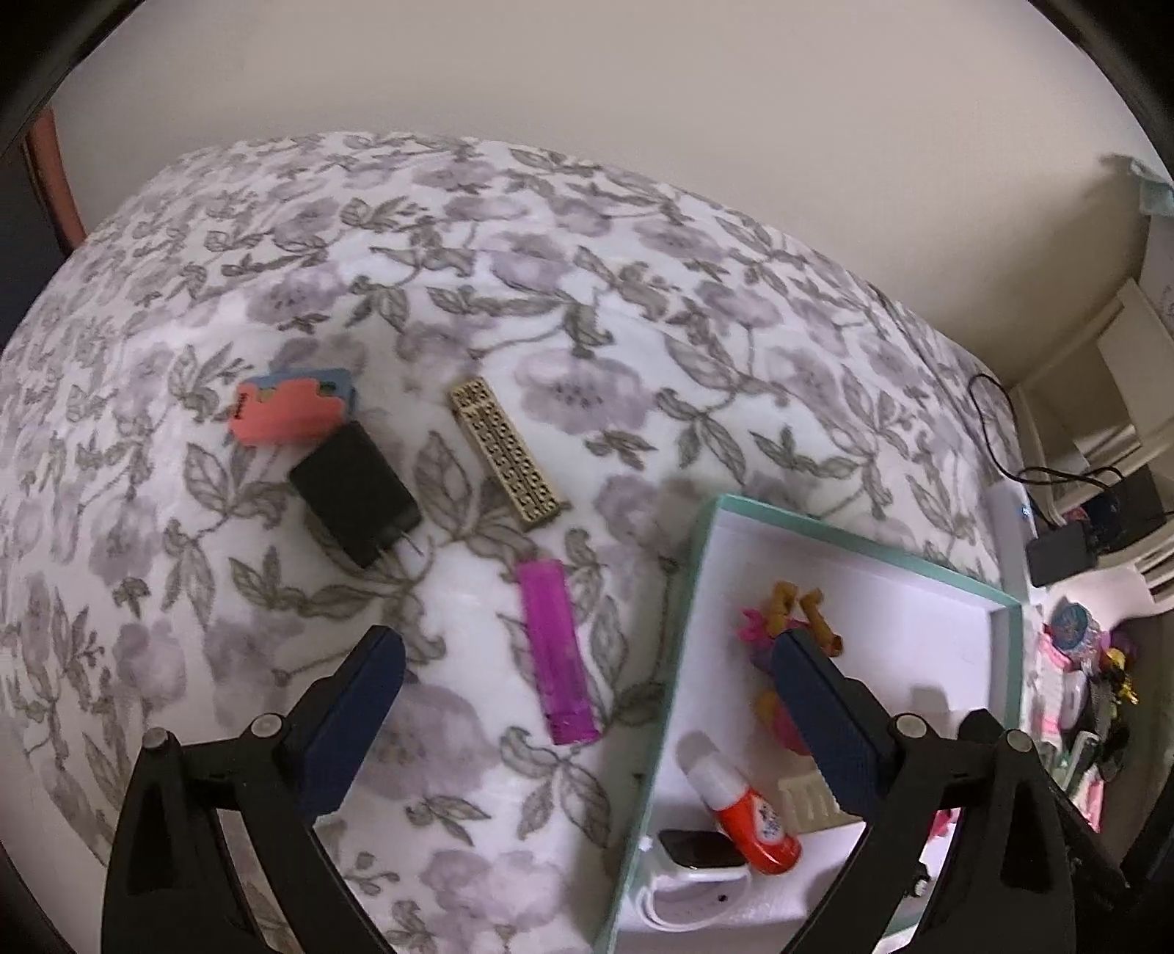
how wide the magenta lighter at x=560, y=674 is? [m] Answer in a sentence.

The magenta lighter at x=560, y=674 is approximately 0.02m in width.

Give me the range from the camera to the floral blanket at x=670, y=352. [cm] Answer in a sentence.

The floral blanket at x=670, y=352 appears at a camera distance of 27cm.

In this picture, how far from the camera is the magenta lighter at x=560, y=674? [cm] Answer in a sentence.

Along the camera's viewing axis, the magenta lighter at x=560, y=674 is 18cm out.

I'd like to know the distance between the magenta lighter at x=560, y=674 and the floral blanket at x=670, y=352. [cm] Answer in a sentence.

The real-world distance between the magenta lighter at x=560, y=674 and the floral blanket at x=670, y=352 is approximately 20cm.

